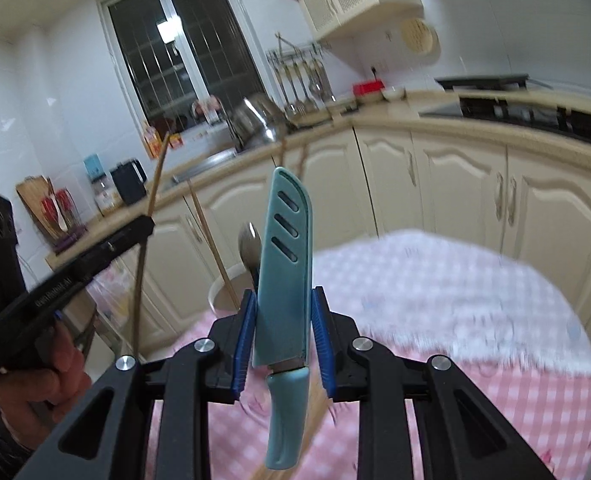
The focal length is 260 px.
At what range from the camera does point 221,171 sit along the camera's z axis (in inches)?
41.87

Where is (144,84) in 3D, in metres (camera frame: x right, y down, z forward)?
(-0.974, -1.008, 1.272)

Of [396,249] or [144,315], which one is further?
[144,315]

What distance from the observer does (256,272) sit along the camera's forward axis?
0.284 metres

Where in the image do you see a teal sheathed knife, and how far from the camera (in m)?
[284, 308], 0.117 m

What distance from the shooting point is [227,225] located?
116.6cm

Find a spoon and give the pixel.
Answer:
(250, 244)

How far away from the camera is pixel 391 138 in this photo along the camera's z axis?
0.952 meters

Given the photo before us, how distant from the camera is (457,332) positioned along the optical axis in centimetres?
23.3

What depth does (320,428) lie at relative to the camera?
8.05 inches

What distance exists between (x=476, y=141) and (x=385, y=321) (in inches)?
24.38

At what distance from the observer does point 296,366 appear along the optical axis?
0.373ft

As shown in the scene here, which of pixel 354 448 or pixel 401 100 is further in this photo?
pixel 401 100

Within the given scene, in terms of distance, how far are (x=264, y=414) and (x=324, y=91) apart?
1.816m

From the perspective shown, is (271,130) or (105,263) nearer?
(105,263)

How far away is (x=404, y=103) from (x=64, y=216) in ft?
6.359

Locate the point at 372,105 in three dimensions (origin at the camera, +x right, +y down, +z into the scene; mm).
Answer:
(486, -823, 1412)

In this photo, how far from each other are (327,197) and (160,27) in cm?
158.6

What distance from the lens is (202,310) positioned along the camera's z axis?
51.53 inches
